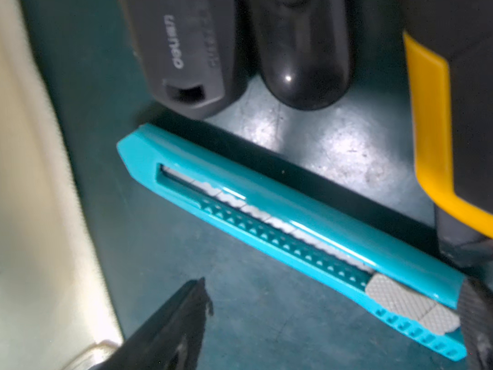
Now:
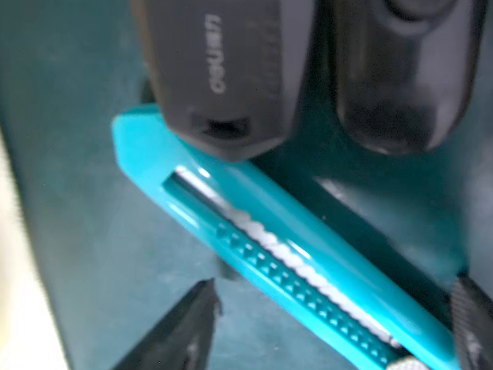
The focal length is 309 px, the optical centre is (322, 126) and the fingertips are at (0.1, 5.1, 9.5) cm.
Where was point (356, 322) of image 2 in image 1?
[332, 256]
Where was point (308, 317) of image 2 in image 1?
[288, 257]
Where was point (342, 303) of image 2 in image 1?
[315, 243]
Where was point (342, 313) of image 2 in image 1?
[317, 250]
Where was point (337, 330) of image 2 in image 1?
[314, 265]
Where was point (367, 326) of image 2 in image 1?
[343, 259]
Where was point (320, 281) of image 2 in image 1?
[290, 228]
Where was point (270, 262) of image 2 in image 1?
[247, 220]
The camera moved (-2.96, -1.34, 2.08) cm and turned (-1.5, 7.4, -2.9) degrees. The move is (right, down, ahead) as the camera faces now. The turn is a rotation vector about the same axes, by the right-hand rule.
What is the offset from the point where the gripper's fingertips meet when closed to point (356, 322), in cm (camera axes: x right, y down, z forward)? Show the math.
Same point in image 1: (332, 256)
Lens distortion: small
With the camera's turn undone = (332, 256) rotated by (1.5, -7.4, 2.9) degrees = (286, 247)
Parallax in y = 247 - 322 = -75 px
Pixels from centre = 247 - 126 = 121 px
Depth = (focal length × move down - pixels from centre × move ahead) / parallax = (309 × (-1.34) - 121 × 2.08) / (-75) = (-414.06 - 251.68) / (-75) = -665.74 / (-75) = 8.9 cm
Right of the camera ≈ 1.0 cm
Down from the camera ≈ 5.3 cm
Offset = (right, down, depth) - fingertips = (1.0, 5.3, 8.9) - (0.1, 5.1, 9.5) = (0.9, 0.2, -0.6) cm
Between the fingers? yes
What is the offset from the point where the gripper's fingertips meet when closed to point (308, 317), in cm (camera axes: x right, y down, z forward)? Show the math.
Same point in image 1: (288, 257)
Lens distortion: small
With the camera's turn undone = (288, 257) rotated by (1.5, -7.4, 2.9) degrees = (241, 248)
Parallax in y = 248 - 317 = -69 px
Pixels from centre = 248 - 126 = 122 px
Depth = (focal length × move down - pixels from centre × move ahead) / parallax = (309 × (-1.34) - 122 × 2.08) / (-69) = (-414.06 - 253.76) / (-69) = -667.82 / (-69) = 9.7 cm
Right of the camera ≈ -0.4 cm
Down from the camera ≈ 5.6 cm
Offset = (right, down, depth) - fingertips = (-0.4, 5.6, 9.7) - (0.1, 5.1, 9.5) = (-0.5, 0.5, 0.2) cm
Between the fingers? yes
